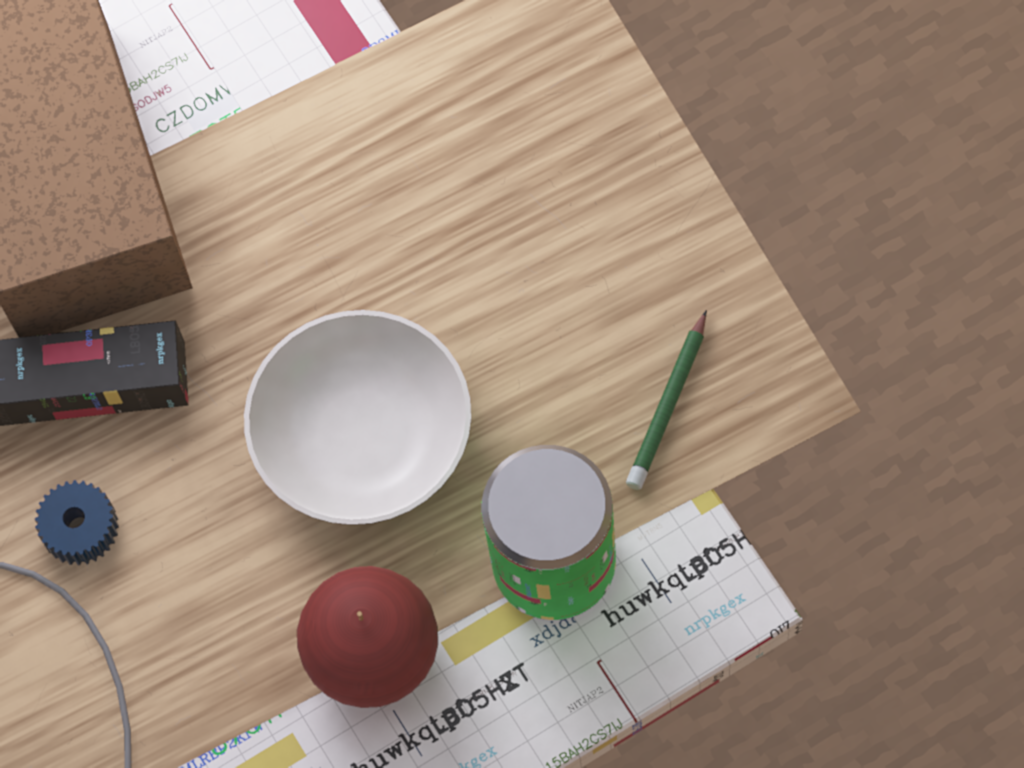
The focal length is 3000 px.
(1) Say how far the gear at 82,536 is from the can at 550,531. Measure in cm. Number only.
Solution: 30
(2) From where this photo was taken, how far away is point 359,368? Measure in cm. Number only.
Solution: 183
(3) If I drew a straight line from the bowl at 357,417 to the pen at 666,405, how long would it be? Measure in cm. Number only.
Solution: 19
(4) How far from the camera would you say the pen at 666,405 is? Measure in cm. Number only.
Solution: 181
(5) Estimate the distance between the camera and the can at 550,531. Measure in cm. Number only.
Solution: 168
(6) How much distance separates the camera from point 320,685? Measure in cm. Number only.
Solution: 172
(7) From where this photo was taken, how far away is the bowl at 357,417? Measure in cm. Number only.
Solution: 182
